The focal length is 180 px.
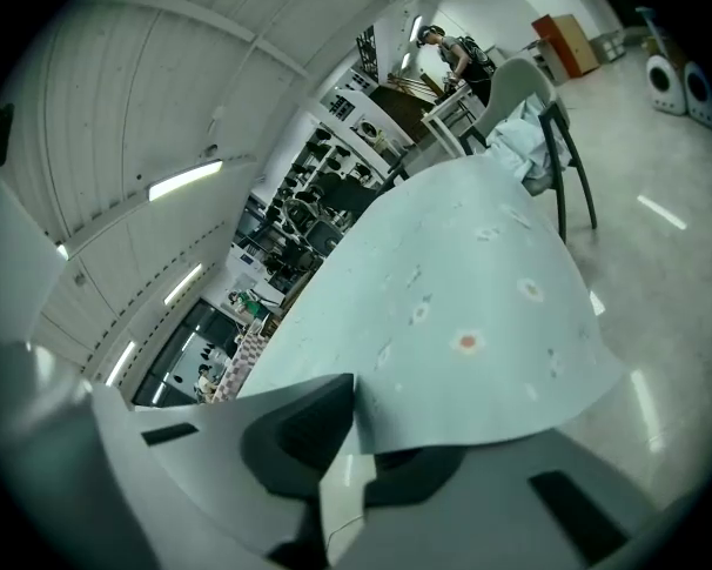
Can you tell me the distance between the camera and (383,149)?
4.178 metres

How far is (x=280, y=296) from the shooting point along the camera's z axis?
5662 mm

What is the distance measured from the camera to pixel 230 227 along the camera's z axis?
4261 mm

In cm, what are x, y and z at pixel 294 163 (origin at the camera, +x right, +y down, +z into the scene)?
(-102.4, -201.3, 251.8)

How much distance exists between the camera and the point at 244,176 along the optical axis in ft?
10.379

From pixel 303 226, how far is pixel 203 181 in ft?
7.210

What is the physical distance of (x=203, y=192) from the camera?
2.314 meters

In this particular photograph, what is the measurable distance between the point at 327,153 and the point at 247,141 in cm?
162.2

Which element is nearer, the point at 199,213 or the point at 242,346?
the point at 242,346

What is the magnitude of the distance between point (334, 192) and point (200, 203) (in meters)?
3.016

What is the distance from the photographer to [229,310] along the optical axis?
15.072 ft

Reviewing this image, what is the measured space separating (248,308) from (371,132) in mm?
5728

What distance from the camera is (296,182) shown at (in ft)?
9.031

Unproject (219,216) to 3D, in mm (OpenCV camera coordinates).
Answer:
(-3199, -1594, 3381)

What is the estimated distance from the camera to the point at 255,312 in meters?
3.671
